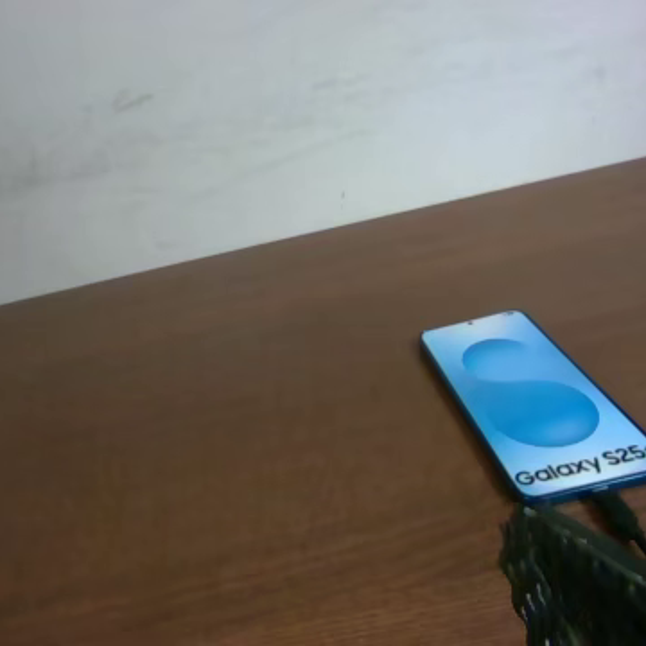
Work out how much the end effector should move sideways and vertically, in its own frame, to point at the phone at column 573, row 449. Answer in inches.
Right by 6.6 in; down by 4.6 in
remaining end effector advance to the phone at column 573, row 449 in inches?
Roughly 6.7 in
